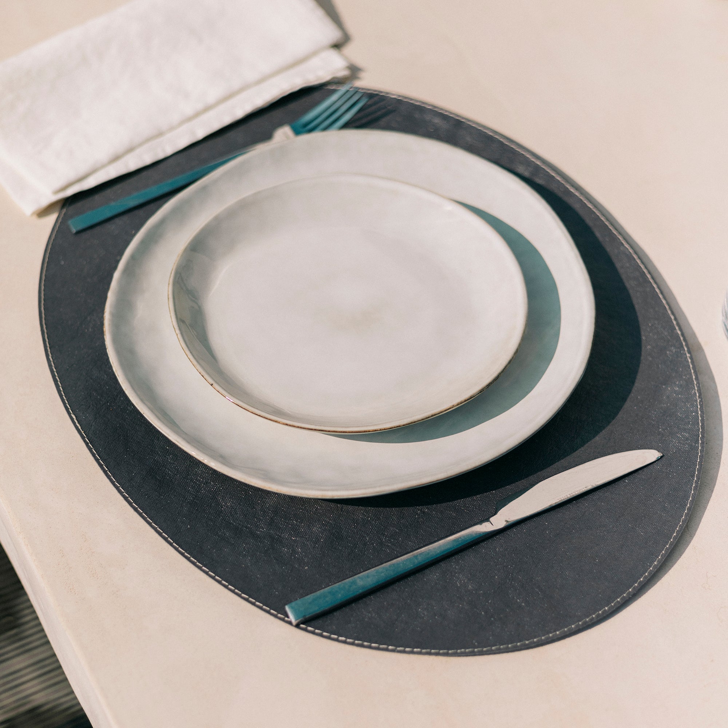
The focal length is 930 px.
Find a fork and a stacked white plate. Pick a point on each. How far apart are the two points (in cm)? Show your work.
Fork: pixel (302, 125), depth: about 63.5 cm
Stacked white plate: pixel (352, 316), depth: about 53.7 cm
Difference across the image: about 14.0 cm
Depth difference = 63.5 - 53.7 = 9.8 cm
Total distance = sqrt(difference across the image^2 + depth difference^2) = sqrt(14.0^2 + 9.8^2) = 17.1 cm
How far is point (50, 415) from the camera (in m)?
0.529
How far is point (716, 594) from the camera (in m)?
0.495
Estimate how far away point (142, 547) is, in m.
0.493
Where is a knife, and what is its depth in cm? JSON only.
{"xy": [477, 531], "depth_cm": 48.8}
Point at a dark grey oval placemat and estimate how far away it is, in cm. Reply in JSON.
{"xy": [386, 527], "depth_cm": 49.4}
